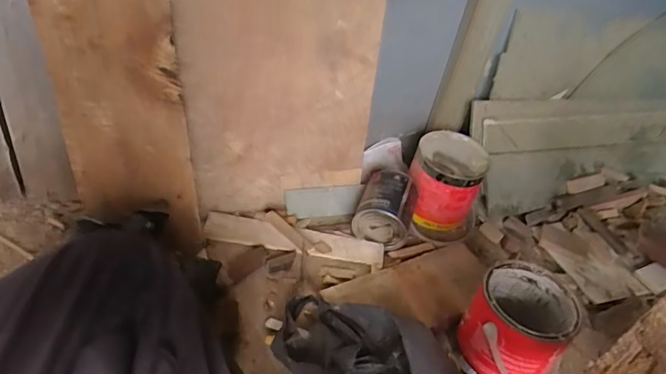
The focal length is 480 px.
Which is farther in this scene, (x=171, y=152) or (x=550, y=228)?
(x=550, y=228)

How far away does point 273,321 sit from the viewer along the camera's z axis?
2.573 ft

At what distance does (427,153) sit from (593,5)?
0.53 metres

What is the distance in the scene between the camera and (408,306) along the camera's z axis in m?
0.89

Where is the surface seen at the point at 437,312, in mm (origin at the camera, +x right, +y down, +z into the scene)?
(194, 232, 890)

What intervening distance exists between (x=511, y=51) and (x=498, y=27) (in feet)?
0.27

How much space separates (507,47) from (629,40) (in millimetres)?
336

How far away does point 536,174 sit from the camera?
1.16 meters

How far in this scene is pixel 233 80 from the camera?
871mm

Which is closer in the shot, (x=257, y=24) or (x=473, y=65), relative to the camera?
(x=257, y=24)

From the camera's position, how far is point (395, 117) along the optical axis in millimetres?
1225

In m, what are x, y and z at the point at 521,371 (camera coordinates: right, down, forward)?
(0.284, 0.278, 0.727)

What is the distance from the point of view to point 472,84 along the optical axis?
1.09 m

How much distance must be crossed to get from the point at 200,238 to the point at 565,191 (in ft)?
2.78

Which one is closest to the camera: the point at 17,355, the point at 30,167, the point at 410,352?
the point at 17,355

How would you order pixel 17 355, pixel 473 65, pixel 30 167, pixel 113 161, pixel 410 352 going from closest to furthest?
pixel 17 355 < pixel 410 352 < pixel 113 161 < pixel 30 167 < pixel 473 65

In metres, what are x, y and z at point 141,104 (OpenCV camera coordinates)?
(-0.300, -0.130, 0.754)

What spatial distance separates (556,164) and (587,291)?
0.33m

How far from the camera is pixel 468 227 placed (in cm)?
105.3

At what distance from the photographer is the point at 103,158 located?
762mm

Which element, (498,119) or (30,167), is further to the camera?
(498,119)

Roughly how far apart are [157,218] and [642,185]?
1166 mm

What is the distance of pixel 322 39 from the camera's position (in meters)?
0.88
